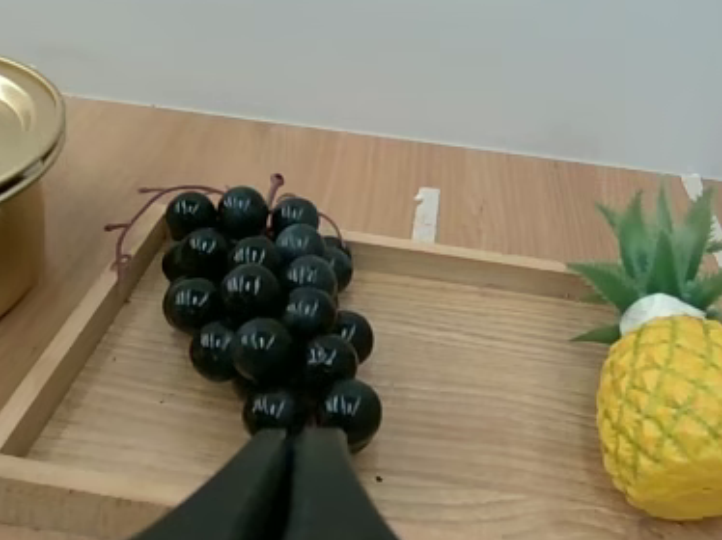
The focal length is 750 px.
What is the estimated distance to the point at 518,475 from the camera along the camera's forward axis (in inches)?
10.28

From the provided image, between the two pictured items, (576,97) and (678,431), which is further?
(576,97)

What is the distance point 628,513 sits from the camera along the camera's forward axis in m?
0.25

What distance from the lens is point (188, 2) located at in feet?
1.47

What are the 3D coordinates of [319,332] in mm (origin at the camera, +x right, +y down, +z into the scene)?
(-14, 21, 252)

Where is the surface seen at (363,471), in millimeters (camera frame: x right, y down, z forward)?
(1, 69, 258)

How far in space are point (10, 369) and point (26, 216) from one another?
0.06 m

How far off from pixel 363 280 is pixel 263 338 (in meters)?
0.11

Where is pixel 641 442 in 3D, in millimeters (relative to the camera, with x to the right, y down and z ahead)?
(86, 53, 226)

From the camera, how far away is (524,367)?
305 mm

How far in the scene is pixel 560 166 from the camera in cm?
46.6

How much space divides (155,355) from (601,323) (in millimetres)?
191

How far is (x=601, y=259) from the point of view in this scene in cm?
38.7

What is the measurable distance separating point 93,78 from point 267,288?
300mm

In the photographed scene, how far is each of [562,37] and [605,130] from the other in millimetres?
66

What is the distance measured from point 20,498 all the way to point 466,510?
0.14m

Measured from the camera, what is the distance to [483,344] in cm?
31.5

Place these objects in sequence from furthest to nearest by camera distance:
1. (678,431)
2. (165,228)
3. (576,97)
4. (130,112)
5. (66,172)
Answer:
(130,112)
(576,97)
(66,172)
(165,228)
(678,431)

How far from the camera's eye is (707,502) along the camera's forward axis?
22.8 centimetres

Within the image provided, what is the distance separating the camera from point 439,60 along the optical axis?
0.45 meters

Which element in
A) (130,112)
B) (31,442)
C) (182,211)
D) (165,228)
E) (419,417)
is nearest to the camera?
(31,442)

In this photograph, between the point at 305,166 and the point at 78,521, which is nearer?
the point at 78,521

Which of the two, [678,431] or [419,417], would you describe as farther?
[419,417]
